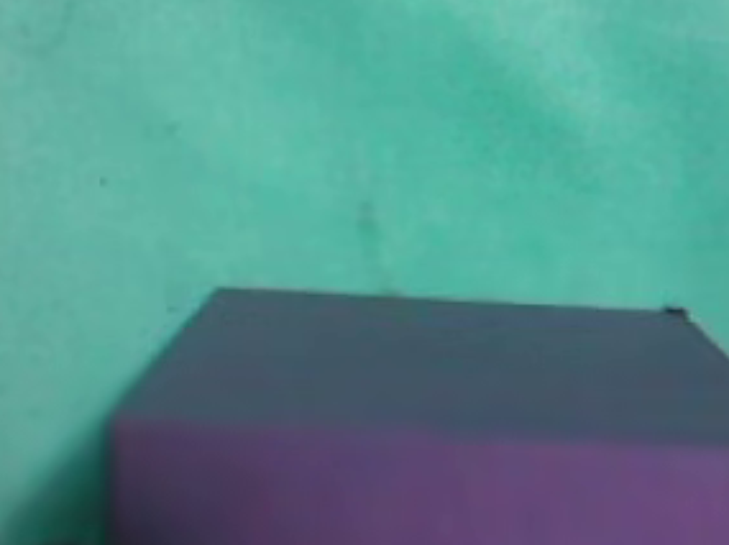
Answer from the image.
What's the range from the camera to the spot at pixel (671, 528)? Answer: about 98 millimeters
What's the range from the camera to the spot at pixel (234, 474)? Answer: about 99 millimeters
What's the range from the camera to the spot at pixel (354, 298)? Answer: about 149 millimeters
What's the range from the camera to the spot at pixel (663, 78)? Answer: about 146 millimeters
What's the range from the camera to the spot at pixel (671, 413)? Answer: about 108 millimeters
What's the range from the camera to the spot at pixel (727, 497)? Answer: about 97 millimeters
